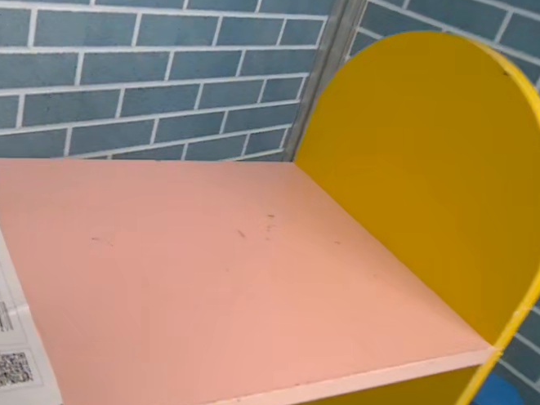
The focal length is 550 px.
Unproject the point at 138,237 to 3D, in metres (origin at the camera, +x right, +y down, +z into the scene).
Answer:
(-0.080, 0.019, 0.318)

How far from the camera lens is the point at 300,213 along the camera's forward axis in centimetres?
41.1

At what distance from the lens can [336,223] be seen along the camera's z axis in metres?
0.417

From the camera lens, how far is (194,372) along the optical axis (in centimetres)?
25.4

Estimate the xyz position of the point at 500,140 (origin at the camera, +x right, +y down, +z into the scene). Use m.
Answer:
(0.125, -0.035, 0.347)

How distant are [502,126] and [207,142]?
476 millimetres

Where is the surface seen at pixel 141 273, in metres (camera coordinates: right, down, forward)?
(-0.071, 0.036, 0.293)

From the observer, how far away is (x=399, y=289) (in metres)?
0.374

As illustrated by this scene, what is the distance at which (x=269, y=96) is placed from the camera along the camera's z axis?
81.1 cm

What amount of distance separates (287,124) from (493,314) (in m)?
0.566

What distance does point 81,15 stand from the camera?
0.512 metres

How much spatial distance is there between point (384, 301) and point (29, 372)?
0.216 metres

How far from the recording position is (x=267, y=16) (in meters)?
0.721

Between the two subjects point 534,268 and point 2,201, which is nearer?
point 2,201

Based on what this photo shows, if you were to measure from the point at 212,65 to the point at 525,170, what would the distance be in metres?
0.438

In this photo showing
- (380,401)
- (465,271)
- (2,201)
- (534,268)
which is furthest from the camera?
(380,401)

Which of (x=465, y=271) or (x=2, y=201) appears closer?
(x=2, y=201)

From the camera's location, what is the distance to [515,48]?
71.2 centimetres

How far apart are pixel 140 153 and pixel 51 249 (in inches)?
16.06

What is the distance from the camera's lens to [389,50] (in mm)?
406

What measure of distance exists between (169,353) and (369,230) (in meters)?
0.207

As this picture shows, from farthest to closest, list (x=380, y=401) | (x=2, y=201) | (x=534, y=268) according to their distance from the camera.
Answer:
(x=380, y=401)
(x=534, y=268)
(x=2, y=201)
